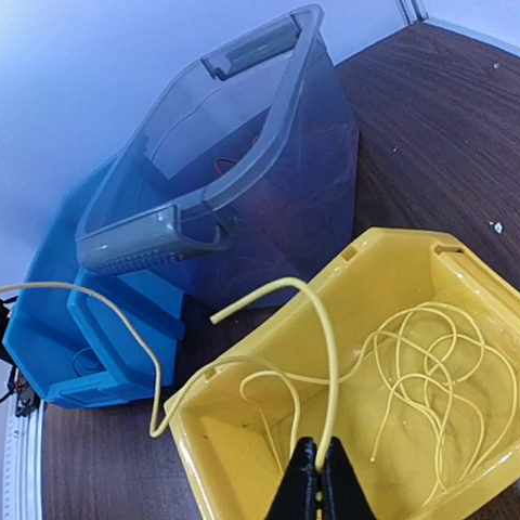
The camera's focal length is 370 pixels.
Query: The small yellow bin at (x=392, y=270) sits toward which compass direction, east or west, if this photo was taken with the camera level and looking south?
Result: west
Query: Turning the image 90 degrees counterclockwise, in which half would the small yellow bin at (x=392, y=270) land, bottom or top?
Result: top
